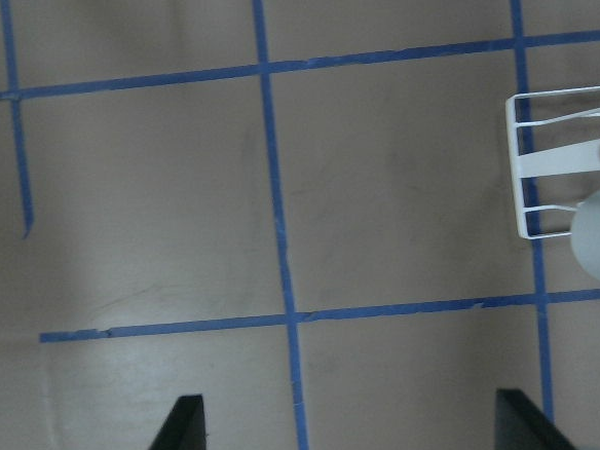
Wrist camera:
### How far into the scene is the surface at (548, 351), counting from the camera?
A. 9.0 inches
B. 17.6 inches
B.

### Say how far the surface at (33, 77) is from the surface at (312, 394).
A. 29.0 inches
B. 15.9 inches
B.

### Is the camera more than 10 inches away from the surface at (284, 113)?
A. Yes
B. No
A.

### Could you estimate how far the surface at (223, 97) is from the camera?
A. 5.9 inches
B. 10.2 inches
C. 30.9 inches
D. 17.8 inches
D.

### What's the distance from my viewpoint to the surface at (372, 126)?
A. 41.5 inches
B. 26.9 inches
C. 17.5 inches
D. 11.4 inches
C.

### What's the 3D distance the surface at (548, 351) to the surface at (67, 317)?
A. 28.1 inches
B. 18.3 inches
B.

### Estimate how far from the lens the surface at (33, 77) is.
A. 9.4 inches
B. 4.9 inches
C. 18.1 inches
C.

